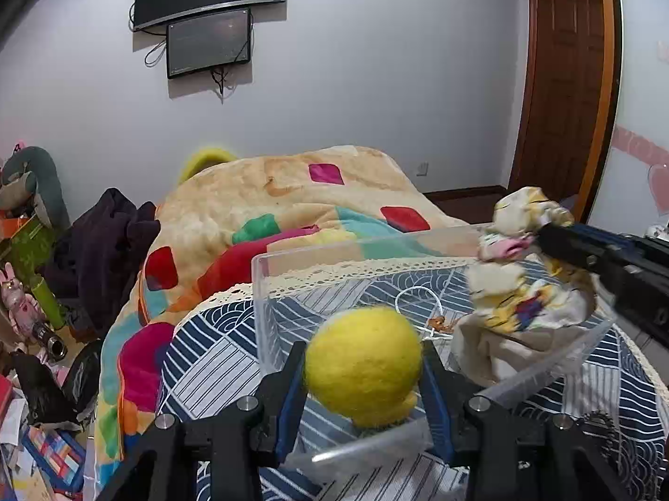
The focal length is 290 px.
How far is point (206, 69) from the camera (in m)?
0.887
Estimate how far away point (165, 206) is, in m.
0.588
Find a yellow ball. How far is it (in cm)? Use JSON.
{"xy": [363, 359], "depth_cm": 9.6}
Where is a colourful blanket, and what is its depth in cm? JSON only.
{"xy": [235, 211], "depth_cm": 56.7}
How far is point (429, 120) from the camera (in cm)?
159.3
